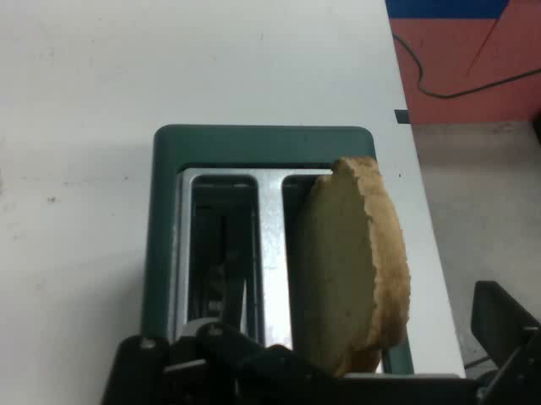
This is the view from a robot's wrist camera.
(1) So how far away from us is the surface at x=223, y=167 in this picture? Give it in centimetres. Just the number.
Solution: 27.9
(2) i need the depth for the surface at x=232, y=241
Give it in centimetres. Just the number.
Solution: 34.1
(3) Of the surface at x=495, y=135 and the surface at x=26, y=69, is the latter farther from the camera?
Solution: no
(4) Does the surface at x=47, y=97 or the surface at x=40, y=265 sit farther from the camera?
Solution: surface at x=47, y=97
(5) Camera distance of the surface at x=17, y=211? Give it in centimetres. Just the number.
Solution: 43.5
